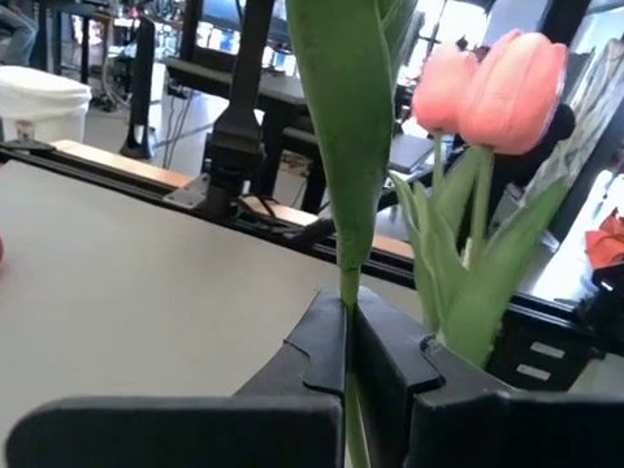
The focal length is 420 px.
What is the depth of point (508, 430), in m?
0.035
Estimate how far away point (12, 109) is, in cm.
210.4
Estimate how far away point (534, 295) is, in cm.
66.8
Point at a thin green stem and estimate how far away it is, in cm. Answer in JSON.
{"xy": [482, 151], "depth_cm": 16.9}
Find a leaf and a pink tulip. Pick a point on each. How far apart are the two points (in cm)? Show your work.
Leaf: pixel (471, 329), depth: about 15.9 cm
Pink tulip: pixel (511, 98), depth: about 15.3 cm
Gap in the image plane: about 8.7 cm
Depth gap = 15.9 - 15.3 = 0.6 cm
Total distance = sqrt(gap in the image plane^2 + depth gap^2) = sqrt(8.7^2 + 0.6^2) = 8.7 cm
